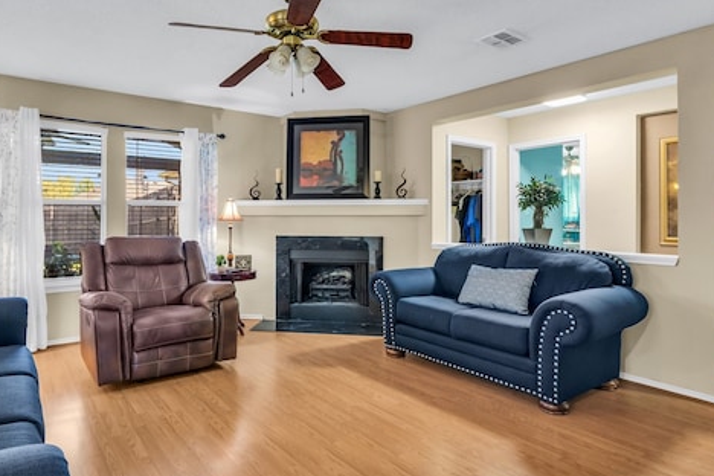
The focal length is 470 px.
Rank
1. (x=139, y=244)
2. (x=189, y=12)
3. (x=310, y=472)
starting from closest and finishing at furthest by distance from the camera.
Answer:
1. (x=310, y=472)
2. (x=189, y=12)
3. (x=139, y=244)

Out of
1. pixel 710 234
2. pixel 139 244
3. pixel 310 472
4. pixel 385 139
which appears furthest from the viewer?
pixel 385 139

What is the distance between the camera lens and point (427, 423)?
2.84 meters

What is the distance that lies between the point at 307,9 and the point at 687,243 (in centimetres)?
295

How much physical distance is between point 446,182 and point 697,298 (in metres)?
2.48

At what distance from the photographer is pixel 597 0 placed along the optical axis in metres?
2.75

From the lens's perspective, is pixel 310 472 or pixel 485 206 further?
pixel 485 206

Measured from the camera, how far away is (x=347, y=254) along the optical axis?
532 cm

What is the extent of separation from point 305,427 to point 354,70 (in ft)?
9.21

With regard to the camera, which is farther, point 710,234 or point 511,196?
point 511,196

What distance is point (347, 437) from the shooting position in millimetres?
2636

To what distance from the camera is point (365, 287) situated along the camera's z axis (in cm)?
538

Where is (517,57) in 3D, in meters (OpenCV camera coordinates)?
(1.24, -1.41, 3.66)

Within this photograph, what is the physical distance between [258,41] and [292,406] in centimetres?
250

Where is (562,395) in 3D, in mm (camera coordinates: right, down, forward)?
(1247, 961, 3022)

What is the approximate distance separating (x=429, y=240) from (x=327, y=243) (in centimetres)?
114

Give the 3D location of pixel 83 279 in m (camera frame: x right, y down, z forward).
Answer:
(-2.20, 0.34, 3.59)

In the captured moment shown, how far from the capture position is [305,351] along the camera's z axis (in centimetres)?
423

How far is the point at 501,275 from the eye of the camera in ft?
12.5

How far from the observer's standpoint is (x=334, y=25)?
2.91m

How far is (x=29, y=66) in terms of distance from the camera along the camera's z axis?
3.57 m

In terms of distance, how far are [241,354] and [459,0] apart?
320 cm

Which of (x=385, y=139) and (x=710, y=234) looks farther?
(x=385, y=139)
